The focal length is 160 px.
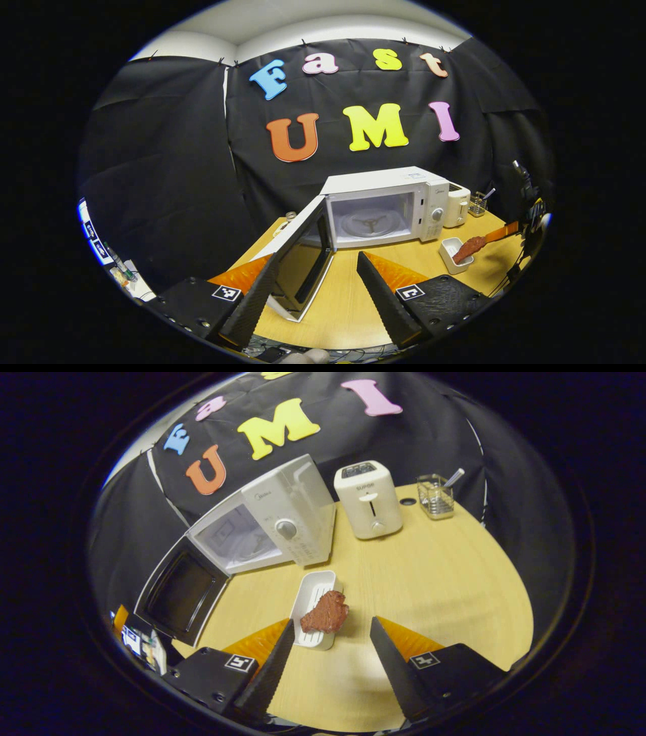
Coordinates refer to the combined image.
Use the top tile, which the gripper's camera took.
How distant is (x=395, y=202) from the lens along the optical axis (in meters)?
0.644

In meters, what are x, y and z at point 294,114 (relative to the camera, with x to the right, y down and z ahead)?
(-0.152, -0.452, 0.835)

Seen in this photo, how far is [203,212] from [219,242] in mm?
217

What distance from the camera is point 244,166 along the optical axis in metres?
0.897

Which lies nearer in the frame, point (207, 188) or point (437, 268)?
point (437, 268)

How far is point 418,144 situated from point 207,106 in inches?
49.62

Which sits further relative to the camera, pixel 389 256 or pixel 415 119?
pixel 415 119

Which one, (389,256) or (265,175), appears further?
(265,175)

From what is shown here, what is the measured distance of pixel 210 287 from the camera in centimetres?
6.1

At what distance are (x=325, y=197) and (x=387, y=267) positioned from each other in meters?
0.357

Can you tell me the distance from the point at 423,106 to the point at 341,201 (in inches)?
33.35

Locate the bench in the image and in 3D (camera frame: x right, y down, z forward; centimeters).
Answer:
(343, 303), at (5.5, 32.7, 29.0)

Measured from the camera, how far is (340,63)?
724 mm

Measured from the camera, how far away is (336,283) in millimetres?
363

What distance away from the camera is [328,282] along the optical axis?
371 mm

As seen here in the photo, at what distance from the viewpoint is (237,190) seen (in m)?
0.878

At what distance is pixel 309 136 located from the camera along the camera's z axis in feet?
2.797

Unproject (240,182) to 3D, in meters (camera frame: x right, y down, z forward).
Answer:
(-0.494, -0.013, 0.896)
